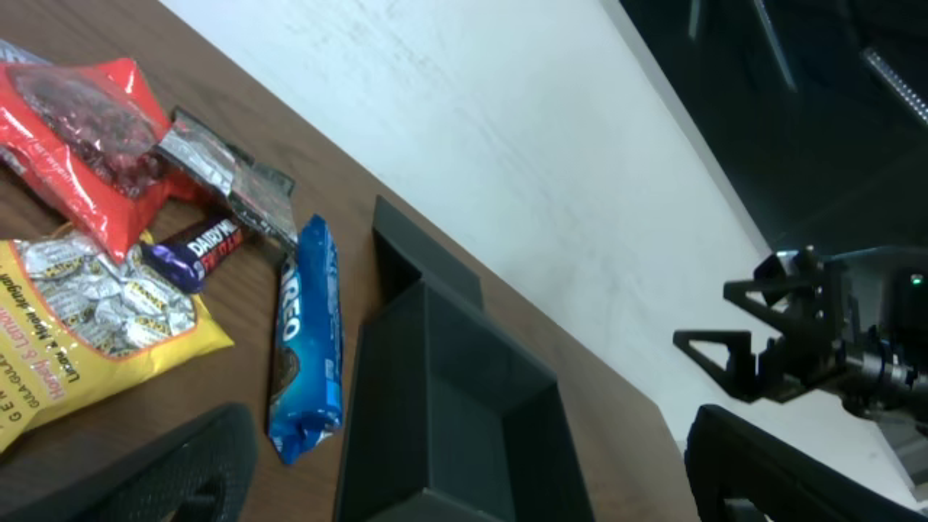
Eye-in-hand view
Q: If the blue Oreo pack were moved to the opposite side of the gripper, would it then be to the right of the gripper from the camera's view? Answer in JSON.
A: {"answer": "yes"}
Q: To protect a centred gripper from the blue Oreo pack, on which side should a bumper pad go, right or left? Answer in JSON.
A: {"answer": "left"}
